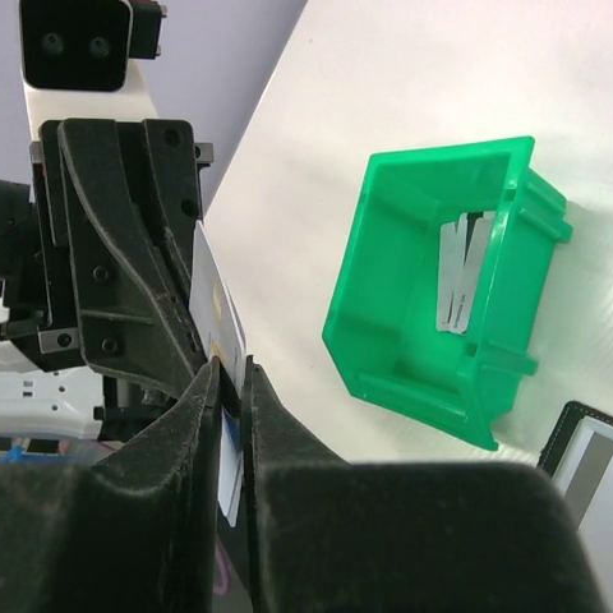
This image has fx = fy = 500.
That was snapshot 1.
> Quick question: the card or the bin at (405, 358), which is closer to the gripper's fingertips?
the card
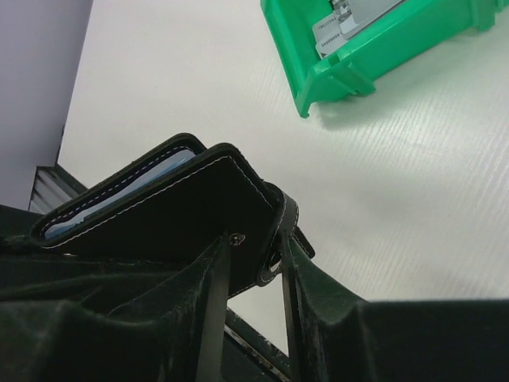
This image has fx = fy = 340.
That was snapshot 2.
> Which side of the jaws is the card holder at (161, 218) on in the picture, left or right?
left
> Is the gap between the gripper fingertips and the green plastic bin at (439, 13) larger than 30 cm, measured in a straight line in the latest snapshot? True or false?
false
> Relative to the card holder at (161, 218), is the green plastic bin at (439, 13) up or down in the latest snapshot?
up
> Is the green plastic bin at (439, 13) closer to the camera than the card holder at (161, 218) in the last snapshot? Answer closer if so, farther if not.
farther
